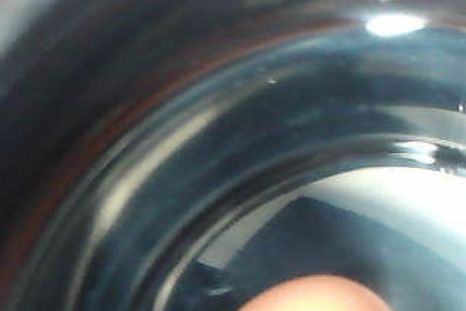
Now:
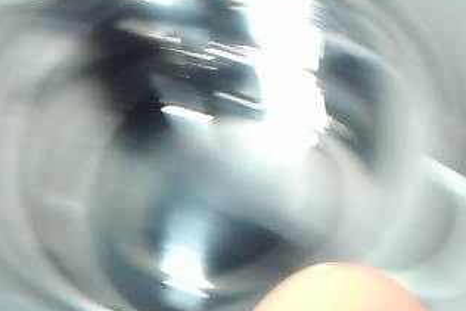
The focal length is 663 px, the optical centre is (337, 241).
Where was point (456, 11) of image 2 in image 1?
out of view
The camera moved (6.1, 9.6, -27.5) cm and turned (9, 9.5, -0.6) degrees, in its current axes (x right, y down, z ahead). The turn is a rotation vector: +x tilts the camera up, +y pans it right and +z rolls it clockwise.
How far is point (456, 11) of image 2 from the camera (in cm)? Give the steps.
Same point in image 1: out of view, so can't triangulate
Depth ≈ 51.2 cm
